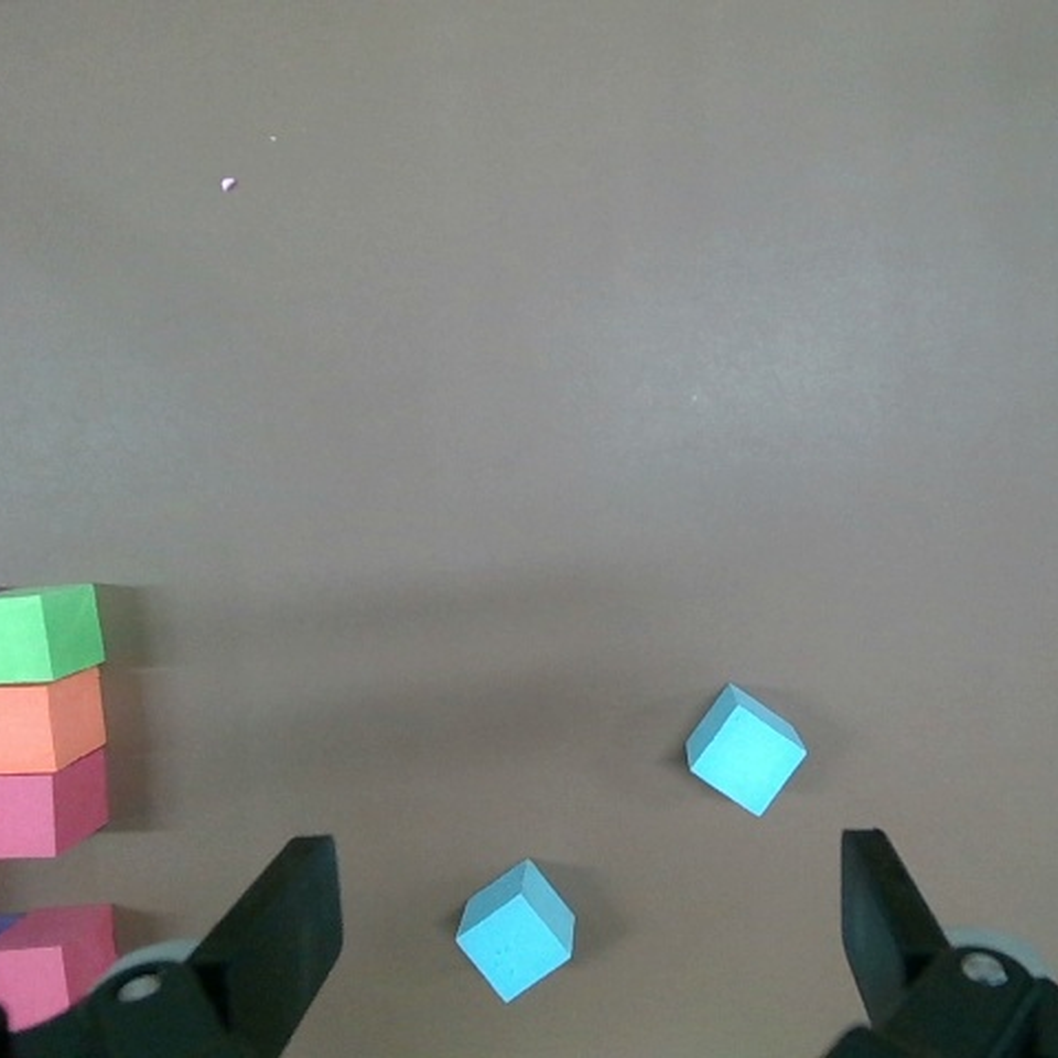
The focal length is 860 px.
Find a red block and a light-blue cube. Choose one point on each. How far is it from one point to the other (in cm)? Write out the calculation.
Red block: at (23, 816), depth: about 58.3 cm
Light-blue cube: at (519, 924), depth: about 60.2 cm
Gap in the image plane: about 34.9 cm
Depth gap = 60.2 - 58.3 = 1.9 cm
Total distance = sqrt(gap in the image plane^2 + depth gap^2) = sqrt(34.9^2 + 1.9^2) = 35.0 cm
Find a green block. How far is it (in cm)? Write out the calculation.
Position in the image: (34, 633)
Edges: (22, 591), (36, 683)
Apparent size = sqrt((36 - 22)^2 + (683 - 591)^2) = 93 px
Actual size: about 6.3 cm
Distance = focal length * actual size / apparent size = 860 * 6.3 / 93 = 58.3 cm
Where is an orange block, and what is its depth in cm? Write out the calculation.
Position in the image: (29, 728)
Edges: (28, 686), (40, 771)
Apparent size = sqrt((40 - 28)^2 + (771 - 686)^2) = 86 px
Actual size: about 6.0 cm
Distance = focal length * actual size / apparent size = 860 * 6.0 / 86 = 60.0 cm
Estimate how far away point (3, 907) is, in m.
0.654
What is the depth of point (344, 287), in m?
0.614
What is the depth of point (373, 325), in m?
0.617
